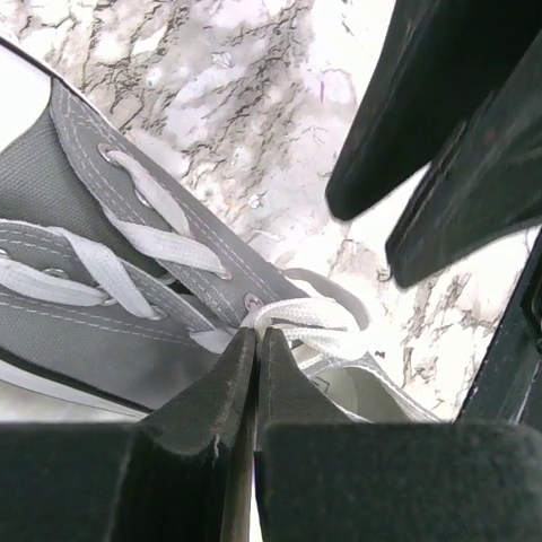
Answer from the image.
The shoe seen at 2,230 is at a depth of 13.4 centimeters.
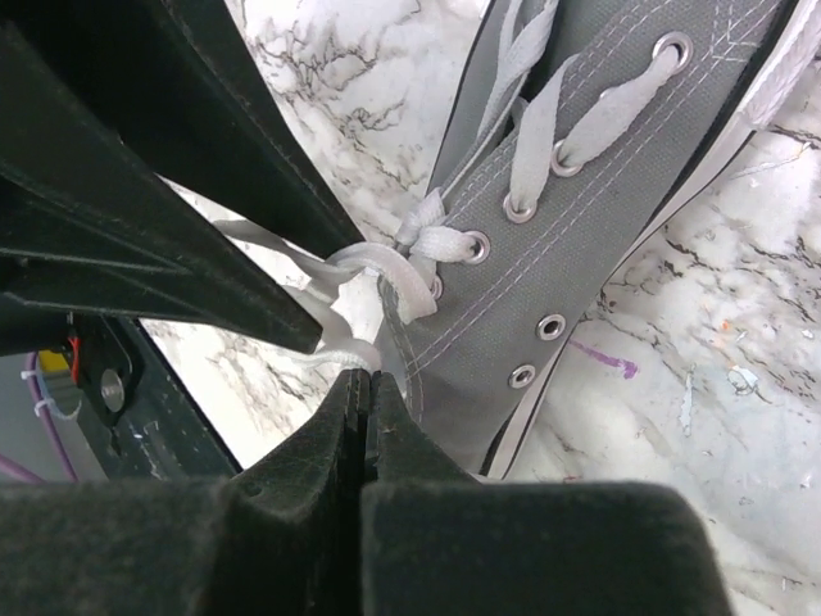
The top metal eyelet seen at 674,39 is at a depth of 12.8 centimeters.
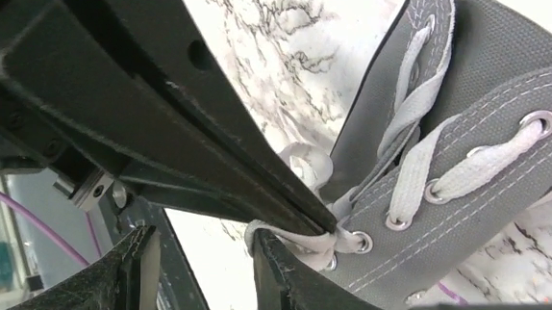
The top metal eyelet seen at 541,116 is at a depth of 11.7 centimeters.
